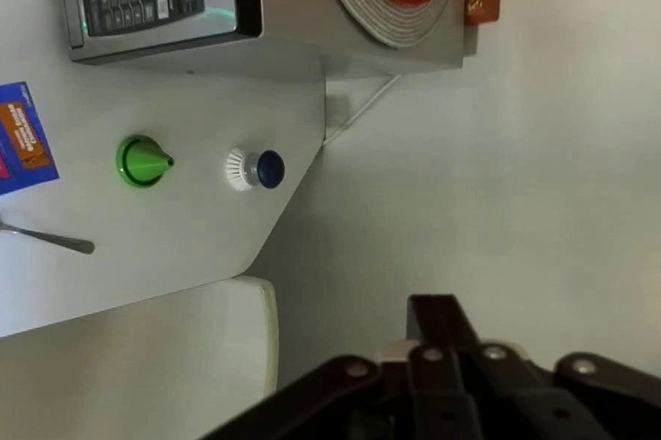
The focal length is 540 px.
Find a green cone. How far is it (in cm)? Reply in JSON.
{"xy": [145, 161], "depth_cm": 71.0}
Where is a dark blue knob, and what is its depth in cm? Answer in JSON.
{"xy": [272, 170], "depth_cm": 85.2}
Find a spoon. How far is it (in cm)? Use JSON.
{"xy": [23, 229], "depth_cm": 63.3}
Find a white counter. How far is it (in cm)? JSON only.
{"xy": [156, 246], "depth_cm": 78.4}
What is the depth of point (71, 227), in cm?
67.9
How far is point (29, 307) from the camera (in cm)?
65.0
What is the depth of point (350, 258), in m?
1.085
